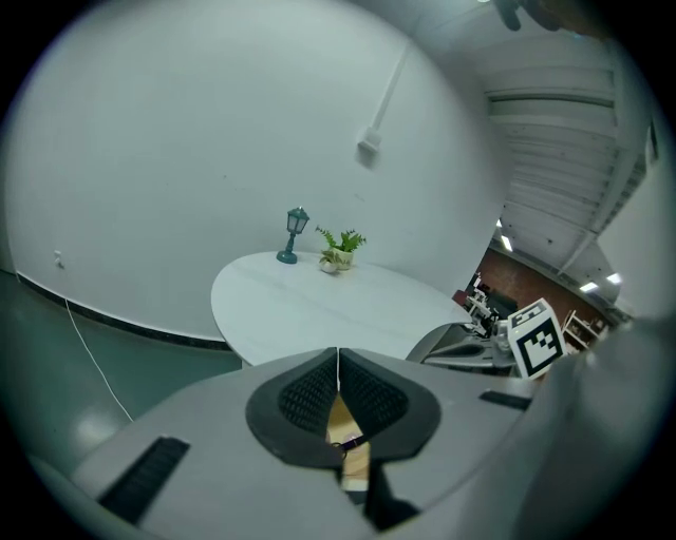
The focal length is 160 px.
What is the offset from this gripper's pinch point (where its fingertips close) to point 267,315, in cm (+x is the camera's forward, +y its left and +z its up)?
(17.6, 14.6, -3.6)

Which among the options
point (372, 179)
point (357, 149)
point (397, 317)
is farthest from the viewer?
point (372, 179)

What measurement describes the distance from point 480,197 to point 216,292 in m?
1.926

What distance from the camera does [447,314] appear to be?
0.638 meters

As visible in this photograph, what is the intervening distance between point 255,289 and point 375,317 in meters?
0.315

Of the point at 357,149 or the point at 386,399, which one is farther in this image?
the point at 357,149

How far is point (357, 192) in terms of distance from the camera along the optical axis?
73.1cm

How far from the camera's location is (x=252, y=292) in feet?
1.084

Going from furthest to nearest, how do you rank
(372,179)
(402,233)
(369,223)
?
(402,233) > (369,223) > (372,179)

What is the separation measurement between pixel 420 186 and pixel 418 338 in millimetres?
876

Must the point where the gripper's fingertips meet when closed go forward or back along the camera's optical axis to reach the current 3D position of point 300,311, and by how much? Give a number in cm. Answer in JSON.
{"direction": "forward", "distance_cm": 22.5}

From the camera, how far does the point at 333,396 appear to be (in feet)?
0.312

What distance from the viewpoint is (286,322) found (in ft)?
0.954

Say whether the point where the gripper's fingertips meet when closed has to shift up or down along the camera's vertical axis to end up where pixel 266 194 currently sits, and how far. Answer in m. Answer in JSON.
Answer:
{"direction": "up", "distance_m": 0.366}

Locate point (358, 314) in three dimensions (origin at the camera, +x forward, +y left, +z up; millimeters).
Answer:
(405, -50, -118)

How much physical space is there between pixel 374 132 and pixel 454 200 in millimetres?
845

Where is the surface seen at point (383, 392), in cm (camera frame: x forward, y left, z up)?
(6.5, -2.2, -6.0)

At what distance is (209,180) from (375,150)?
72.3 centimetres

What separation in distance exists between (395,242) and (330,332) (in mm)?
798

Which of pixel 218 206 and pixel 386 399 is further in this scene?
pixel 218 206

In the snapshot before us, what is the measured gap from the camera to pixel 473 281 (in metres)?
3.171

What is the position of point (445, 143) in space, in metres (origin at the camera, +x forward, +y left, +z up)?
(0.768, -0.692, 0.827)

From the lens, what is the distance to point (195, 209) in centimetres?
49.9

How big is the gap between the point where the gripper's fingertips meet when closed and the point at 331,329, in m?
0.221

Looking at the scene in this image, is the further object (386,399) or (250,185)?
(250,185)

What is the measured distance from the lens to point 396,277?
0.896 m

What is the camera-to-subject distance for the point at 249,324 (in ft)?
0.817
